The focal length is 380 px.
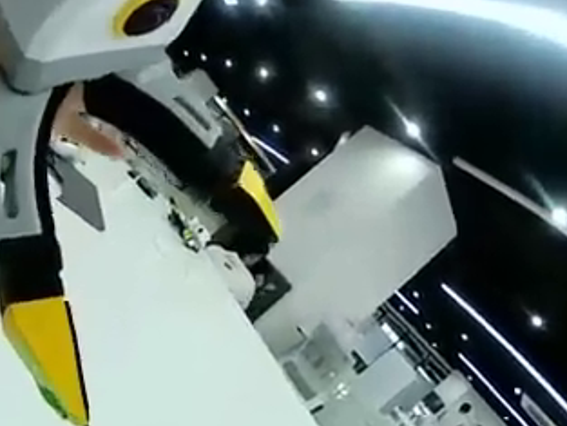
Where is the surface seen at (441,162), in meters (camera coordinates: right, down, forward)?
(1.508, -0.546, 3.476)

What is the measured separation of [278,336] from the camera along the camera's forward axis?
2855 millimetres

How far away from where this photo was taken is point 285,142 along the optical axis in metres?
5.29

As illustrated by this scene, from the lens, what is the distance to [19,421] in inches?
9.36

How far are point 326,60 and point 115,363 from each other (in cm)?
397.5

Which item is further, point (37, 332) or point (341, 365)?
point (341, 365)

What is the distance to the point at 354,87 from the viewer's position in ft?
12.73

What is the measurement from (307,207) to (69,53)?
3.37 m

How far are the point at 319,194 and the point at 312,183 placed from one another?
17.7 cm

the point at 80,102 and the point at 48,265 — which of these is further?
the point at 80,102

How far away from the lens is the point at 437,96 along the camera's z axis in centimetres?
302.5

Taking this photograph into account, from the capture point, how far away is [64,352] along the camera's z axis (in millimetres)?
111

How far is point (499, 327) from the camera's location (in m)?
4.36

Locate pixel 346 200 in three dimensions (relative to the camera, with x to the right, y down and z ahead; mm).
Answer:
(558, -120, 3359)

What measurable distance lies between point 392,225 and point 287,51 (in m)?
2.53

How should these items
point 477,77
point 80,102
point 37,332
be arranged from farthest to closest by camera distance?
point 477,77, point 80,102, point 37,332

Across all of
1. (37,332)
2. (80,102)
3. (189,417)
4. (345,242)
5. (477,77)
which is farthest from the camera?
(345,242)

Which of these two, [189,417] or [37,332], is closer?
[37,332]

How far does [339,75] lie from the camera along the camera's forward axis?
3913 millimetres

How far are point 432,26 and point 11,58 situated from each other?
3025 millimetres

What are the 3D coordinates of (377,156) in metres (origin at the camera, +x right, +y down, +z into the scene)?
(0.881, -0.555, 3.532)

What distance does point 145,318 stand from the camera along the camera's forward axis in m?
0.65

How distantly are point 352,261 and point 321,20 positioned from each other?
2.39 meters
